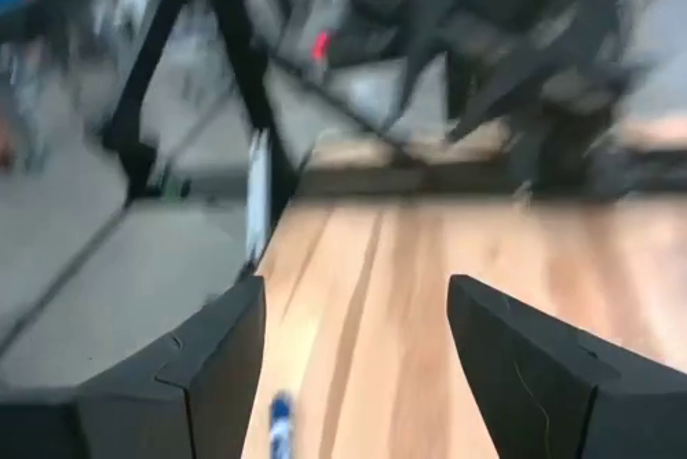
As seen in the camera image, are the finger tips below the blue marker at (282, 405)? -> No.
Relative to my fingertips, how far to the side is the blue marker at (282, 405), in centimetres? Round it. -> Left by 4 cm.
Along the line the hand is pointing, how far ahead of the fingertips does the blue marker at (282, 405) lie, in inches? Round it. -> ~8 in.
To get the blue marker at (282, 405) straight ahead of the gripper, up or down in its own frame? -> Down.
